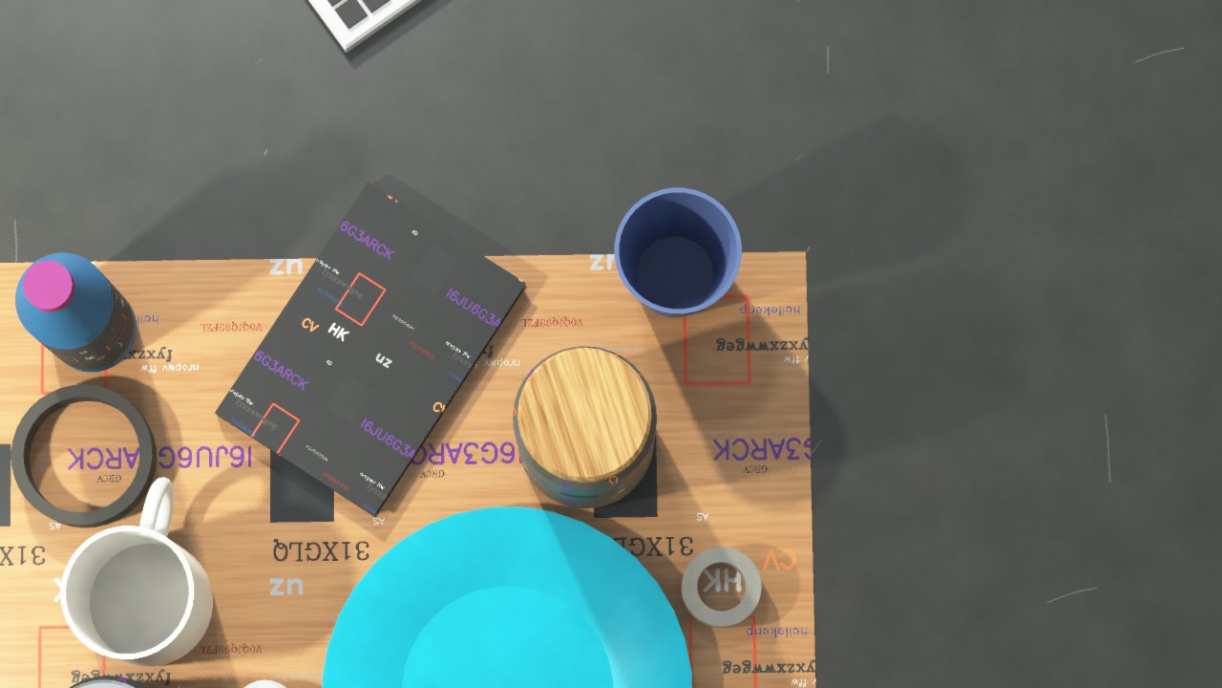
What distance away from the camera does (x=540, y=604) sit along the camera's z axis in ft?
7.27

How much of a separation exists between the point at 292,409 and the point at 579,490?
0.750 feet

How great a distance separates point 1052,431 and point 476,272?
15.56 inches

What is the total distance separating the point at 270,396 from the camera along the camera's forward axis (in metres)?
2.23

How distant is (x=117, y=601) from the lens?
87.27 inches

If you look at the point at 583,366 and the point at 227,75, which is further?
the point at 227,75

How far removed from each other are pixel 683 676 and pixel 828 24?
0.45 meters

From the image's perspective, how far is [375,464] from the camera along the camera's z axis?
7.283 feet

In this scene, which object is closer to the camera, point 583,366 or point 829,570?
point 583,366

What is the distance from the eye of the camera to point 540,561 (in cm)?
221.5

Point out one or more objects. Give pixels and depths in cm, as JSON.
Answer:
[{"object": "cup", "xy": [678, 251], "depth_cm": 225.0}]

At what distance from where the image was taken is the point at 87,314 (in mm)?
2101

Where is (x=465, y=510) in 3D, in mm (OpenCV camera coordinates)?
(-96, 110, 2230)

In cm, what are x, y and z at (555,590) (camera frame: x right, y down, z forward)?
(-3.7, 16.1, 221.7)

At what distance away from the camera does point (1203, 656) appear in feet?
7.28

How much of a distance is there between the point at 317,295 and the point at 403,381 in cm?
8.1

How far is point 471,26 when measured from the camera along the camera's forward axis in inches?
89.60

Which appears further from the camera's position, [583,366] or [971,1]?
[971,1]
